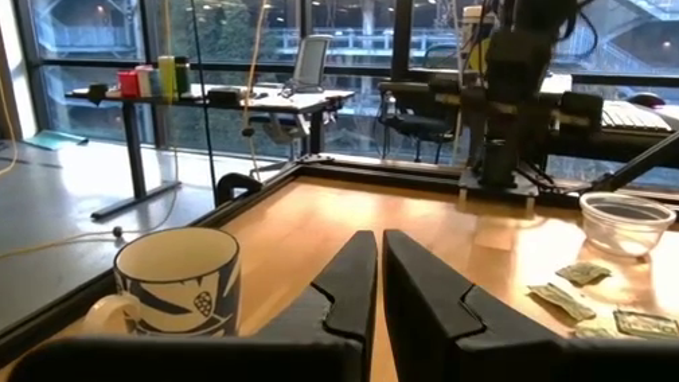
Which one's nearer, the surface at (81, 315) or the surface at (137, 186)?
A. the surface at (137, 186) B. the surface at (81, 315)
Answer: B
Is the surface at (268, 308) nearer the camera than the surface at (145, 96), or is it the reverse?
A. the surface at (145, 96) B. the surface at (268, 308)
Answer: B
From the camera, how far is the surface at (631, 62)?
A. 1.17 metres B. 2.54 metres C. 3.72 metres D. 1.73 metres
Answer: B
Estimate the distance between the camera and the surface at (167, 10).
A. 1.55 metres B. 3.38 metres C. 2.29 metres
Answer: B
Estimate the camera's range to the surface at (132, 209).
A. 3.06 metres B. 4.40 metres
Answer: A
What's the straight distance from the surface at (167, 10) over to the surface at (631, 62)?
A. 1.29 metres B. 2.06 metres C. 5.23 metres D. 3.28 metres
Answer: D
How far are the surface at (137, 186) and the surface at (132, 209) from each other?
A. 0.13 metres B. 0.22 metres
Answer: B
